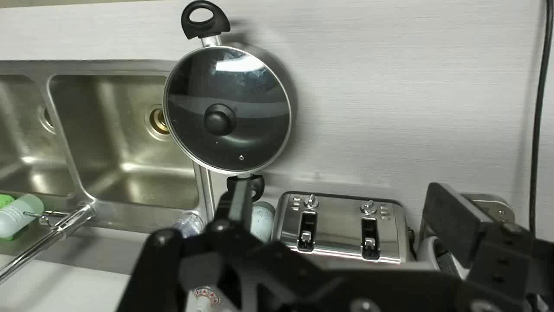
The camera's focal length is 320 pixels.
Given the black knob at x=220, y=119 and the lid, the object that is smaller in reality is the black knob.
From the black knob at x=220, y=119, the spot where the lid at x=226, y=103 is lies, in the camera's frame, 0.5 cm to the right, 3.3 cm up and 3.3 cm forward.
